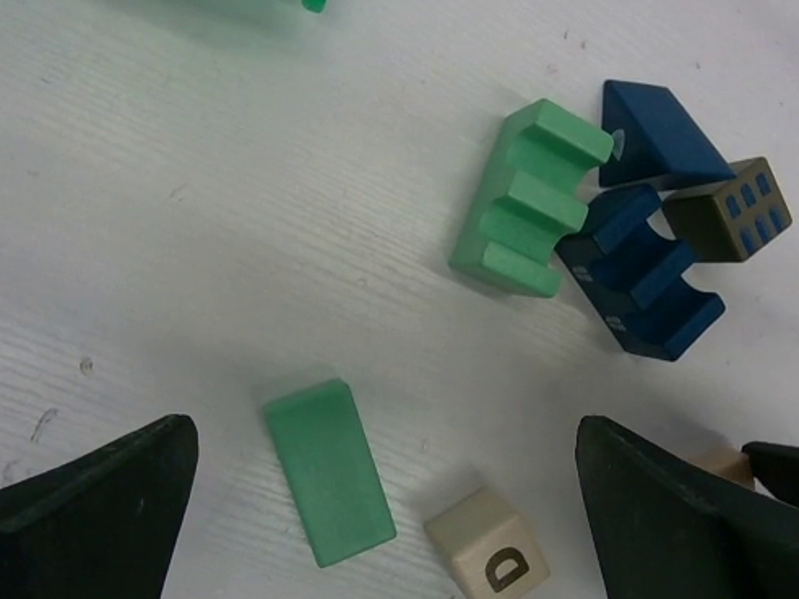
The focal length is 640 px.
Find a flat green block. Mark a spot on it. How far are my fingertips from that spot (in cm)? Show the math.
Where the fingertips would meet: at (379, 460), depth ~ 14.8 cm
Flat green block: at (328, 469), depth ~ 21.5 cm
Ahead = object depth - fingertip depth = 21.5 - 14.8 = 6.7 cm
Right of the fingertips ~ -2.1 cm
Down from the fingertips ~ 1.4 cm
Distance = sqrt(ahead**2 + right**2 + down**2) = sqrt(6.7**2 + (-2.1)**2 + 1.4**2) = 7.2 cm
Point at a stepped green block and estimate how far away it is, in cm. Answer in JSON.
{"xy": [531, 198], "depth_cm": 20.8}
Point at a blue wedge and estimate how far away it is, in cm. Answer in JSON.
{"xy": [665, 133], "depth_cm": 22.3}
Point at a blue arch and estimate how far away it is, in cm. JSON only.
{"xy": [640, 271], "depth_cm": 22.9}
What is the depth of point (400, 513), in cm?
24.0
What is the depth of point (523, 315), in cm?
24.5
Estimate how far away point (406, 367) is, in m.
0.233
